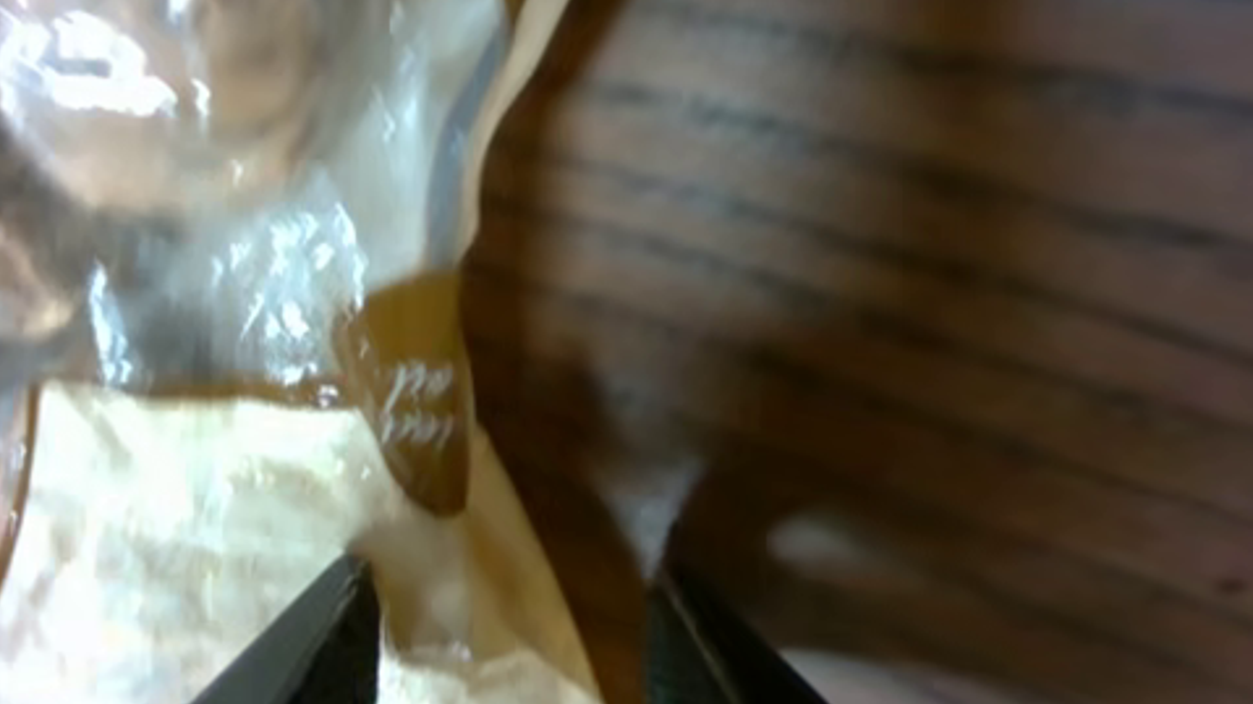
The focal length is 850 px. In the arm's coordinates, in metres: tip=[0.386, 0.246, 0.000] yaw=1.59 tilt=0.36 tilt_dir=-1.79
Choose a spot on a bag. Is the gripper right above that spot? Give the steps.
Bag: pixel (105, 64)
Where the gripper would land: (532, 555)
Offset right in the picture ~ -0.054 m
Offset up in the picture ~ 0.056 m
Picture right, in the arm's axes = (cos(yaw), sin(yaw)) = (cos(1.59), sin(1.59)) = (-0.019, 1.000)
Picture up, in the arm's axes = (-sin(yaw), cos(yaw)) = (-1.000, -0.019)
Move = offset right * picture right + offset up * picture up = -0.054 * (-0.019, 1.000) + 0.056 * (-1.000, -0.019) = (-0.055, -0.055) m
New position = tip + move = (0.386, 0.246) + (-0.055, -0.055) = (0.331, 0.191) m
Length of the move = sqrt((-0.055)**2 + (-0.055)**2) = 0.078 m
Lined up (within 0.02 m)? 0.078 >= 0.02, so no
